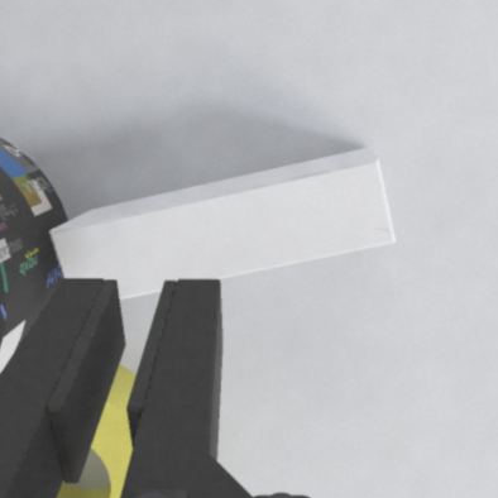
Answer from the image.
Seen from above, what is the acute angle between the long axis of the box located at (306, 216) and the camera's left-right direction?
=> 14°.
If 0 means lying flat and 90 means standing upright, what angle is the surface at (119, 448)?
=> 0°.
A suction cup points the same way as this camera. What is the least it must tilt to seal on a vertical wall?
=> 73°.
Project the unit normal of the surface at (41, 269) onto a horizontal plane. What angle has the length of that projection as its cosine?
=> 3°.
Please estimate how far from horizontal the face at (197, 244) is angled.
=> 0°.
